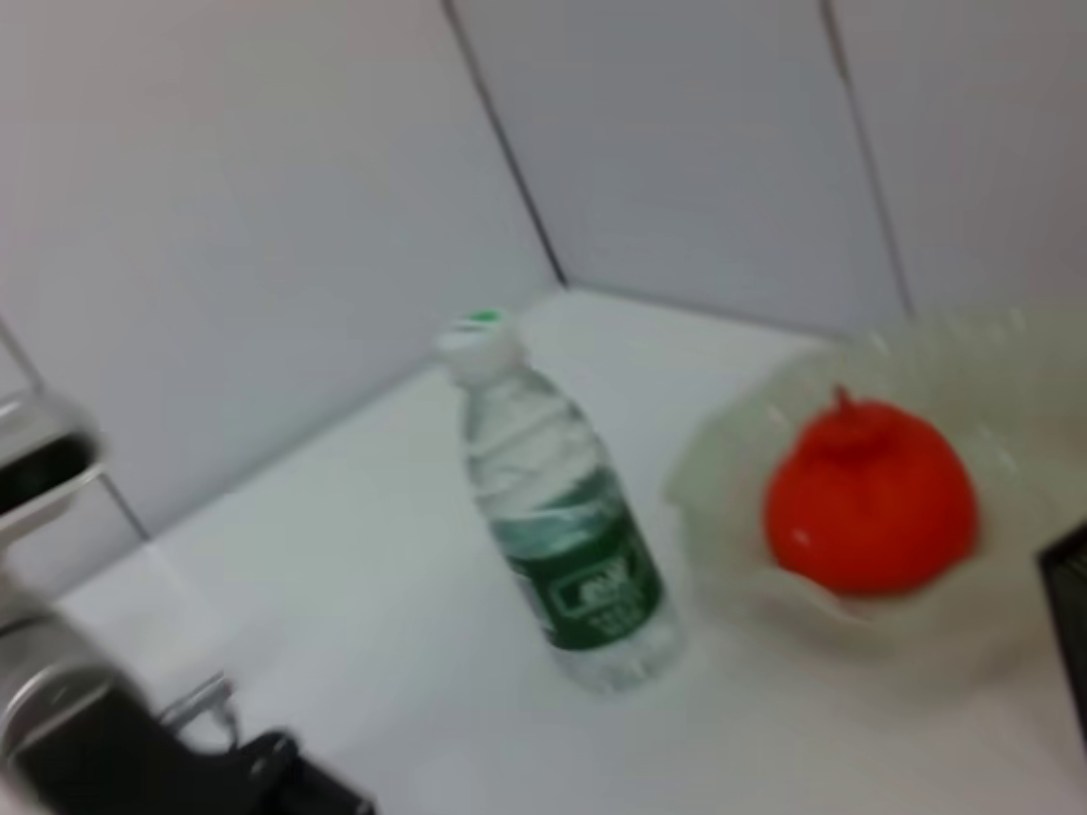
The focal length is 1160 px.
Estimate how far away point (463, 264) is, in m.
0.984
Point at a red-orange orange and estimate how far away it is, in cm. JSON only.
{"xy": [870, 501], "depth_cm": 48.3}
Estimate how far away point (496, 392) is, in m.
0.471
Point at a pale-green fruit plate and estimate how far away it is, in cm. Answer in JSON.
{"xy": [712, 484], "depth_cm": 54.8}
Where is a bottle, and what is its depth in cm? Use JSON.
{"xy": [561, 523], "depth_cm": 48.2}
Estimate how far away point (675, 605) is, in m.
0.564
